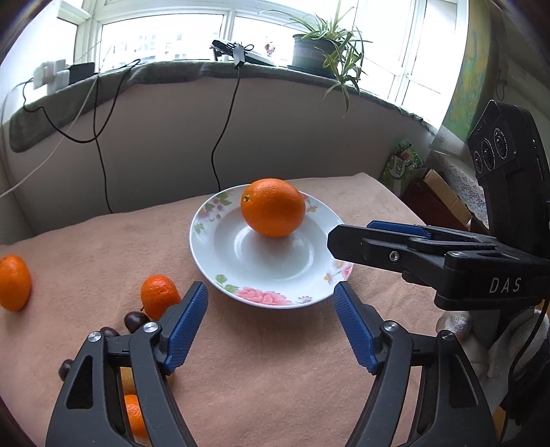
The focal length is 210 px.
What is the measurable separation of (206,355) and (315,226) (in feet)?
0.640

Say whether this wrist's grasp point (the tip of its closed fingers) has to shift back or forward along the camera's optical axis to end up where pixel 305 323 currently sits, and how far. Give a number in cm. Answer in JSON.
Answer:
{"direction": "forward", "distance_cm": 5.4}

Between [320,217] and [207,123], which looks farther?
[207,123]

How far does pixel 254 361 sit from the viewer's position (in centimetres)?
15.3

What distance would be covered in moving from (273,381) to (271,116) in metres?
0.452

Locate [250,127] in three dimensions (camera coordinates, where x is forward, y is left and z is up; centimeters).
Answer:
(40.3, 4.3, 21.1)

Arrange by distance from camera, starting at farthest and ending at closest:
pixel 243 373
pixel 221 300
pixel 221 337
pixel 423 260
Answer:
pixel 221 300 → pixel 221 337 → pixel 243 373 → pixel 423 260

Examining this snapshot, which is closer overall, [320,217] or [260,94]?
[320,217]

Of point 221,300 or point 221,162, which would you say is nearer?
point 221,300

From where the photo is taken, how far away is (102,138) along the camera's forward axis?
10.18 inches

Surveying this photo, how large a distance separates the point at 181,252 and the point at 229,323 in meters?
0.097

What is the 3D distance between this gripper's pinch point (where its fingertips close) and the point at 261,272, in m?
0.087

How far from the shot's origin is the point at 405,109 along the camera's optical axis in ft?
1.903

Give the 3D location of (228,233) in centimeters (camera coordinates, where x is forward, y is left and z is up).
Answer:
(24.0, 4.9, -0.6)

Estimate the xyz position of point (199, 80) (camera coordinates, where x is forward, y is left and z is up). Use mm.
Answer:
(289, 127, 260)

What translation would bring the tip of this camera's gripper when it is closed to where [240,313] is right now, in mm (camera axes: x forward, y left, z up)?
(55, 28, -44)

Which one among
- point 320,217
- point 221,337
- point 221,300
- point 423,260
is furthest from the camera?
point 320,217

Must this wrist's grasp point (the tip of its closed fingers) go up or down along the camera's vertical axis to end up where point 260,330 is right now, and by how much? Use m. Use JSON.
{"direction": "down", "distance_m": 0.057}

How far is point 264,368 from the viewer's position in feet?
0.488

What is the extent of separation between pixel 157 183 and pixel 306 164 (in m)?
0.381

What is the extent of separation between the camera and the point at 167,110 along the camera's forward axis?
0.298m

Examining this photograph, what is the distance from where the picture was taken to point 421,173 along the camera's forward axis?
2.252 feet

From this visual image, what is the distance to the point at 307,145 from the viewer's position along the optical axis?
0.509 metres

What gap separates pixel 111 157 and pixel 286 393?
0.434 meters

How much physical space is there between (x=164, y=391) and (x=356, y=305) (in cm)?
8.4

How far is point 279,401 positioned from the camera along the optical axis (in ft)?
0.414

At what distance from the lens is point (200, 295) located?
10.3 cm
